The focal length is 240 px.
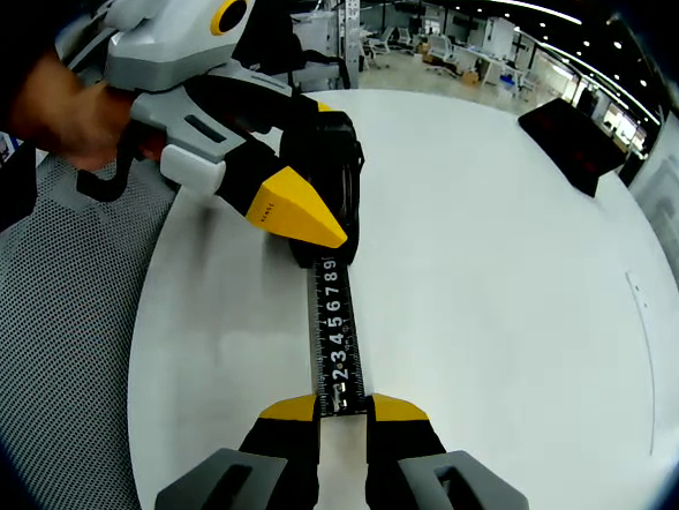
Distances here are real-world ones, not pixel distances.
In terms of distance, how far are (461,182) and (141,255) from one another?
1.100 feet

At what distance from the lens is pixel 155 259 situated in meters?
0.18

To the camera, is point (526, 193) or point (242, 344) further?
point (526, 193)

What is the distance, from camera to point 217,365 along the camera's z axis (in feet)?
0.43

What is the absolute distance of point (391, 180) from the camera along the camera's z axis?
22.0cm

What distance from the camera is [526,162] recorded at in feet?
0.84

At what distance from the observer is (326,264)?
0.15 m

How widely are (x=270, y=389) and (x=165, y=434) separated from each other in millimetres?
92

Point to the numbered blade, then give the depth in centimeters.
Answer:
(336,332), 11.9 centimeters

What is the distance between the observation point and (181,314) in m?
0.15

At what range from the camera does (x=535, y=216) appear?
0.20 meters

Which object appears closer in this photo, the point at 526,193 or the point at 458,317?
the point at 458,317

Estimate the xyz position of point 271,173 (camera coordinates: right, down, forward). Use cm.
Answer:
(-3.3, -4.0, 11.1)

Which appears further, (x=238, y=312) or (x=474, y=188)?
(x=474, y=188)

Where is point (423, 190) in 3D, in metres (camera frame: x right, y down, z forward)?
(0.077, -0.060, 0.212)

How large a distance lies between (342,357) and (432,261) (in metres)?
0.10

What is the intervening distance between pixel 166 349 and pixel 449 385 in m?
0.19

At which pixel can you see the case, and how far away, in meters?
(331, 154), 0.121 meters

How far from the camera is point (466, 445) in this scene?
3.82 inches
